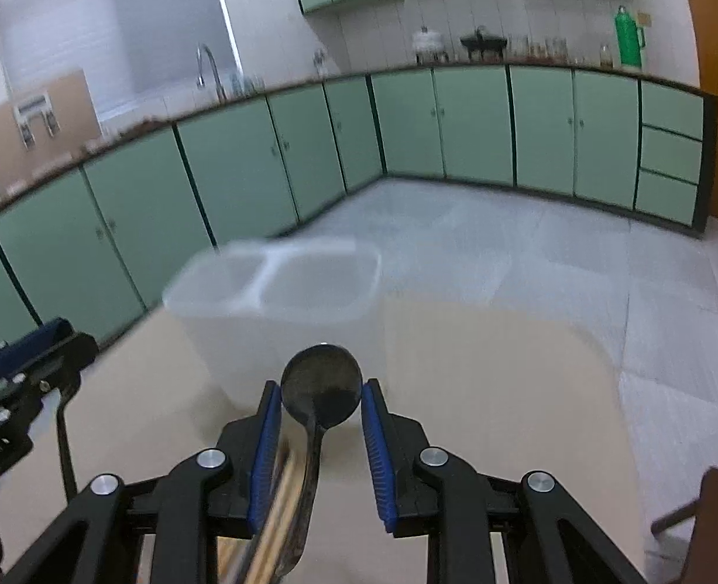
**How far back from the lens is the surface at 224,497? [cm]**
6.7 cm

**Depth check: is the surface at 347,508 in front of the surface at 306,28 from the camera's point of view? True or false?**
True

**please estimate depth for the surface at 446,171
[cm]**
213.6 cm

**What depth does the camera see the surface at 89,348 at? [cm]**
14.4 cm

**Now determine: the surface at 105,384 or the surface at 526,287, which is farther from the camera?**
The surface at 526,287

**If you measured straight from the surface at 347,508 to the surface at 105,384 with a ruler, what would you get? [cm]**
32.2 cm

